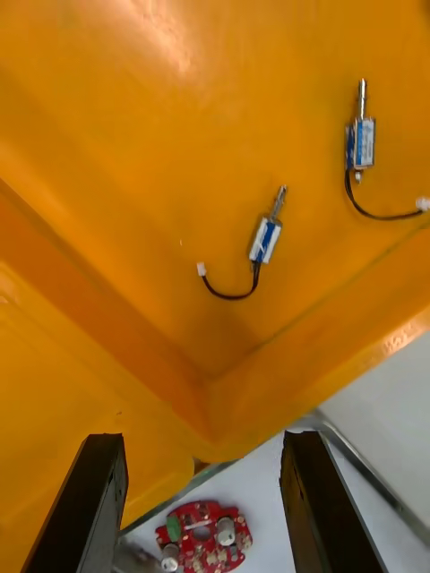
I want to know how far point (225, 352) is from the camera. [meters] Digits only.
0.285
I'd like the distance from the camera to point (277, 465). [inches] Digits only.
12.9
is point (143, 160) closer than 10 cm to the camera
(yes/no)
No.
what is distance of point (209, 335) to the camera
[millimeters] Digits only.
279
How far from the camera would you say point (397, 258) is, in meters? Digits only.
0.255
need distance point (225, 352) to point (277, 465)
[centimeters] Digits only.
13.4
